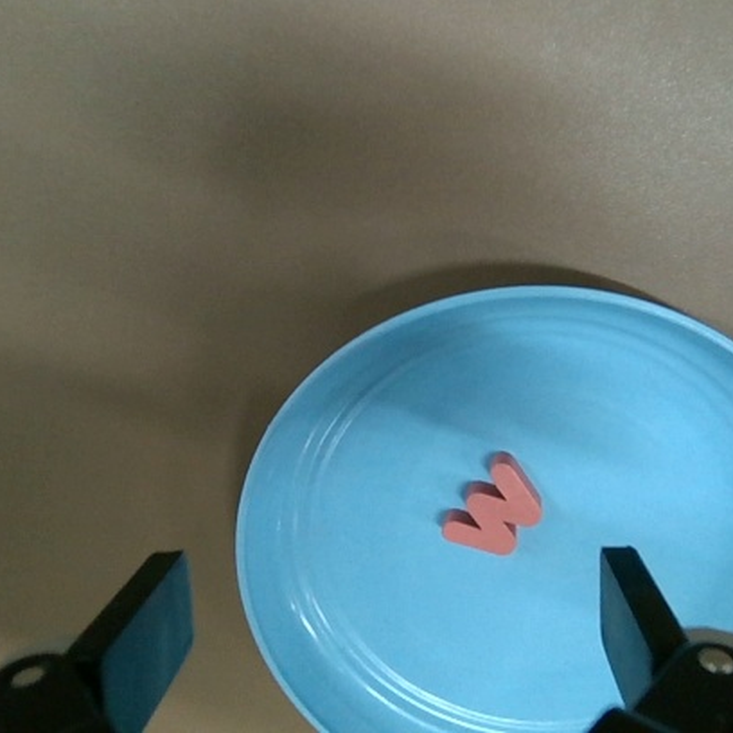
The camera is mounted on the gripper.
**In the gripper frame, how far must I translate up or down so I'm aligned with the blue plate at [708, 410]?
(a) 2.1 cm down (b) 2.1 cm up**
(b)

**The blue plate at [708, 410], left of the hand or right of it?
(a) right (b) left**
(a)

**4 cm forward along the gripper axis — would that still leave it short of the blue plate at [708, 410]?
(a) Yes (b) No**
(a)

